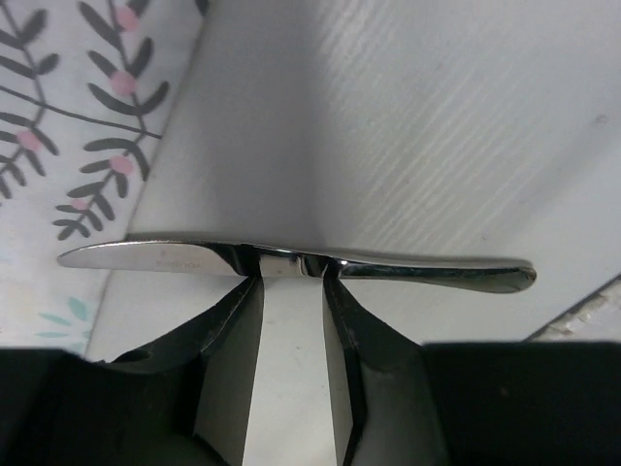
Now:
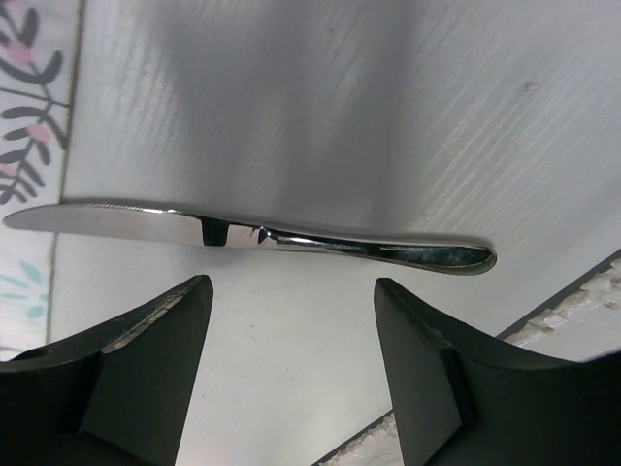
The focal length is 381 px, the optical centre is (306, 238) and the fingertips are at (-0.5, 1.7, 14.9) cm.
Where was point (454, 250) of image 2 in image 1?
[503, 272]
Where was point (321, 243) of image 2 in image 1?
[378, 270]
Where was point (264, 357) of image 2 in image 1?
[302, 377]
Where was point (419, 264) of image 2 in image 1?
[466, 285]
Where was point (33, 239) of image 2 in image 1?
[86, 276]
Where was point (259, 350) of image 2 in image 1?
[298, 371]
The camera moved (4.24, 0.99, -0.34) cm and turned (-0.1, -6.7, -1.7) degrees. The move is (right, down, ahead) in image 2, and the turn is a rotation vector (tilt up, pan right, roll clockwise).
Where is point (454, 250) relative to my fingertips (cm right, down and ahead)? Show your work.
Match in image 1: (503, 272)
Lens distortion: small
Without the rotation = (503, 272) rotated by (0.1, 6.7, 1.7) degrees = (562, 281)
Shift in x = 562 - 454 = 108 px
Pixels from centre = 562 - 306 = 256 px
Depth = (focal length · move right - pixels from centre · move ahead) / shift = (381 · 4.24 - 256 · (-0.34)) / 108 = (1615.44 - (-87.04)) / 108 = 1702.48 / 108 = 15.8 cm
Right of the camera = (x - centre x) · depth / focal length = (454 - 306) · 15.8 / 381 = 6.1 cm
Down from the camera = (y - centre y) · depth / focal length = (250 - 238) · 15.8 / 381 = 0.5 cm
Offset = (right, down, depth) - fingertips = (6.1, 0.5, 15.8) - (-0.5, 1.7, 14.9) = (6.6, -1.2, 0.9) cm
Between the fingers? no
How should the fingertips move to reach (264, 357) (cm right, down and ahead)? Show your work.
Match in image 1: (302, 377)
Lens distortion: small
Without the rotation = (302, 377) rotated by (0.1, 6.7, 1.7) degrees = (343, 377)
Shift in x = 343 - 264 = 79 px
Pixels from centre = 343 - 306 = 37 px
Depth = (focal length · move right - pixels from centre · move ahead) / shift = (381 · 4.24 - 37 · (-0.34)) / 79 = (1615.44 - (-12.58)) / 79 = 1628.02 / 79 = 20.6 cm
Right of the camera = (x - centre x) · depth / focal length = (264 - 306) · 20.6 / 381 = -2.3 cm
Down from the camera = (y - centre y) · depth / focal length = (357 - 238) · 20.6 / 381 = 6.4 cm
Offset = (right, down, depth) - fingertips = (-2.3, 6.4, 20.6) - (-0.5, 1.7, 14.9) = (-1.8, 4.7, 5.7) cm
Between the fingers? no
